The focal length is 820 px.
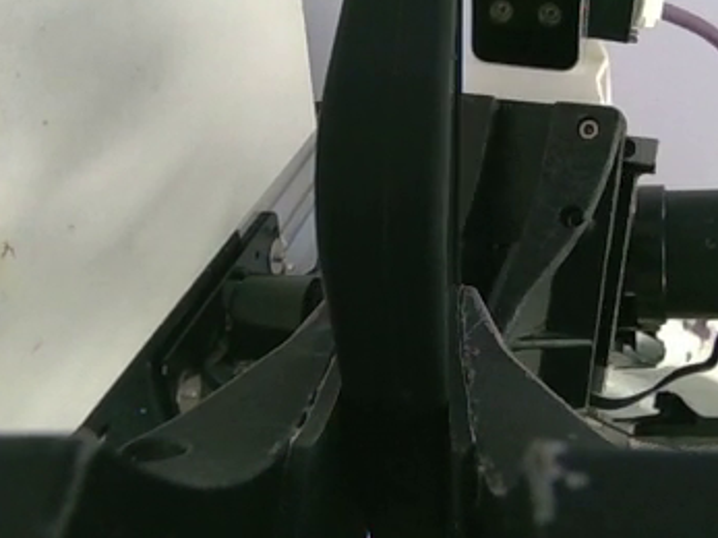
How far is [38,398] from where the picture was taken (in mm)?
388

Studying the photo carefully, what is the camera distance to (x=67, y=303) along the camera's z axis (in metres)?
0.403

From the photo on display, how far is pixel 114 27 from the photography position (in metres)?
0.424

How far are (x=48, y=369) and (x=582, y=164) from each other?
26.9 centimetres

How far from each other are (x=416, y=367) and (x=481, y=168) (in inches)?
7.32

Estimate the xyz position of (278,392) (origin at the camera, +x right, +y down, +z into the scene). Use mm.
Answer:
(-9, 14, 93)

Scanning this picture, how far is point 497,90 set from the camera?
29.4 centimetres

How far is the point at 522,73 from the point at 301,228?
446 millimetres

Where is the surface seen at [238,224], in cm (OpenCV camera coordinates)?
(-8.6, -3.3, 59.9)

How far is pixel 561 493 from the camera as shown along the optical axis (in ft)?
0.108

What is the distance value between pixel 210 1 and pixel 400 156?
491mm

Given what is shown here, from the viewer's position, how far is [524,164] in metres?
0.260

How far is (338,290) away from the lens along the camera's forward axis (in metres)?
0.081

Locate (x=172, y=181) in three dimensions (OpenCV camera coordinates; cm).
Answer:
(-11.0, -5.3, 49.7)

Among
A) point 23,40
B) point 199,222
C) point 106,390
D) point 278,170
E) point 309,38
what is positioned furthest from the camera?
point 309,38

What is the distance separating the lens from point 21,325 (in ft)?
1.223

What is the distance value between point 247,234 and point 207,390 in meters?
0.126

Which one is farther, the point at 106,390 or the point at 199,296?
the point at 199,296

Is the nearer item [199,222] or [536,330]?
[536,330]

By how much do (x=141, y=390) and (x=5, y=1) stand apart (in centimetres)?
22.5

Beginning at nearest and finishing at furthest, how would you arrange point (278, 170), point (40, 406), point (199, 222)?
point (40, 406) < point (199, 222) < point (278, 170)

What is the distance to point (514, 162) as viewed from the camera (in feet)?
0.859
